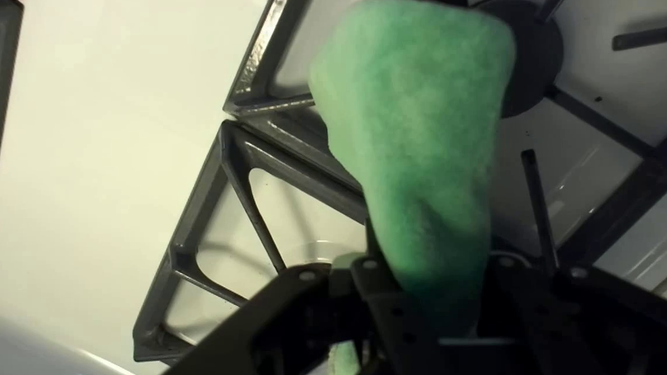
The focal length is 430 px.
Seen from the camera, the point at column 34, row 351 lies at a depth of 399 millimetres.
The distance from the camera to the point at column 659, row 108 comes out to 257 millimetres.
From the viewpoint of this photo, the point at column 525, row 244 is 308 millimetres away.
Of the two, the point at column 481, row 370 and the point at column 83, row 179, the farther is the point at column 83, row 179.
From the viewpoint of this photo, the point at column 83, row 266 is 353 millimetres away.
Looking through the camera, the point at column 30, row 242 is about 351 millimetres away.
As the crow flies, the point at column 525, row 244 to the point at column 659, row 108 is 118 millimetres.
